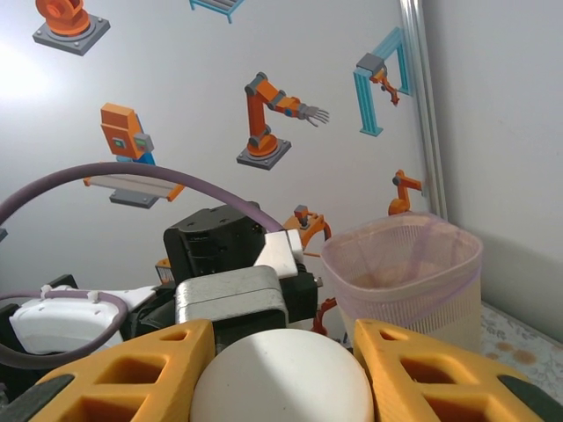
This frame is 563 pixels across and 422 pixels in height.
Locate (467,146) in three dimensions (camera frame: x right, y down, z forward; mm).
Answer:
(443, -153, 824)

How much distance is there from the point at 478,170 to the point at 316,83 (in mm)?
438

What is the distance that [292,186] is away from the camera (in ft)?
2.590

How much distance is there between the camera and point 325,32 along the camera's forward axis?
730mm

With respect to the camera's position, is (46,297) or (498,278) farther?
(498,278)

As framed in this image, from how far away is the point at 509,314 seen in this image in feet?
2.820

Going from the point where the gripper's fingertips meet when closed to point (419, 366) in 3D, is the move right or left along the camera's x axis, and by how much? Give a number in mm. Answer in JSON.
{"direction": "right", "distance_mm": 28}

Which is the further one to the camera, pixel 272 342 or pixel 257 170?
pixel 257 170

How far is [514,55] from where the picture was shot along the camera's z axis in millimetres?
648

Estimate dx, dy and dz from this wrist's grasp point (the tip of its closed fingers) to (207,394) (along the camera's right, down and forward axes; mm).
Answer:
(-17, 5, -21)

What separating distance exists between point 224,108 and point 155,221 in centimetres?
27.2

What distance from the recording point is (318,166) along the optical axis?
797 millimetres

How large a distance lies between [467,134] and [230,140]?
0.554m

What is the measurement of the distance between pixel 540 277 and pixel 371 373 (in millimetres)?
868

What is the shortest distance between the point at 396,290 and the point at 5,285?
2.329ft

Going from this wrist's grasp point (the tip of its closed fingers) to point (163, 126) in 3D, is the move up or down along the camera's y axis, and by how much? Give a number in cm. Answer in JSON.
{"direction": "up", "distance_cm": 19.9}

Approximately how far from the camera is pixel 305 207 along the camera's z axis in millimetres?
811

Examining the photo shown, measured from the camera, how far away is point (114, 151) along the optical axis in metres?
0.661

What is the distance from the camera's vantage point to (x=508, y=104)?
69.2 cm

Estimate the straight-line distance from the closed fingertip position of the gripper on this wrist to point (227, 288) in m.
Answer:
0.047

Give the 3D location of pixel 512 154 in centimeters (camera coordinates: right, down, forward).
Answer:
(48.0, -11.7, 71.7)

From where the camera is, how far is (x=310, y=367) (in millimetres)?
76

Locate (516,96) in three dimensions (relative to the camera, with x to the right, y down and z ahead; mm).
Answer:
(457, -222, 669)

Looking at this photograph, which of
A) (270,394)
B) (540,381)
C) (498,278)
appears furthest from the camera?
(498,278)

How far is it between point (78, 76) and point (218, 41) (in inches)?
10.32

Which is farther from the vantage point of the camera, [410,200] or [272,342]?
[410,200]

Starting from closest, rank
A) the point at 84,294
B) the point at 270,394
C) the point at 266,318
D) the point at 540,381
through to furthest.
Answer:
the point at 270,394 → the point at 266,318 → the point at 84,294 → the point at 540,381
